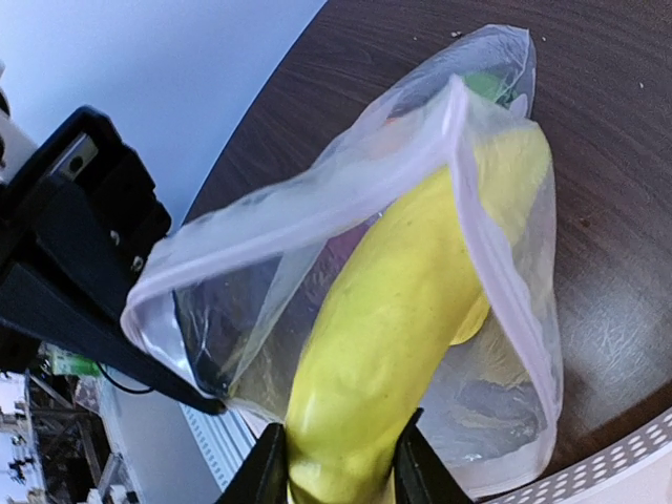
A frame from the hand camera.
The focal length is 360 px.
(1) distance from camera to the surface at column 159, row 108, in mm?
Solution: 511 mm.
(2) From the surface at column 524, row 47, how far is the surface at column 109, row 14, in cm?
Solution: 55.3 cm.
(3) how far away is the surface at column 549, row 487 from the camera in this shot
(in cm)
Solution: 18.3 cm.
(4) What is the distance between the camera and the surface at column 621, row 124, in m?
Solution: 0.225 m.
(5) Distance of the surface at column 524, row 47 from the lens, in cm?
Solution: 28.6 cm.
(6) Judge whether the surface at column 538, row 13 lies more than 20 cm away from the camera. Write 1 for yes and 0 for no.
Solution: 1
